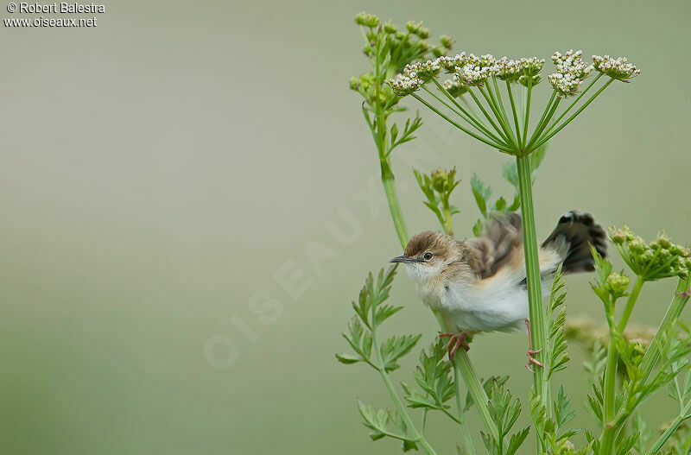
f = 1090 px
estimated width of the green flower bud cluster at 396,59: 4.2 centimetres.
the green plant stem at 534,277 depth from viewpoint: 40.1 centimetres.
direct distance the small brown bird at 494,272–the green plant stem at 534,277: 15.1 centimetres.
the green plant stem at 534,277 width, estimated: 0.5 centimetres.
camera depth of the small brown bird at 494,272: 55.2 centimetres.
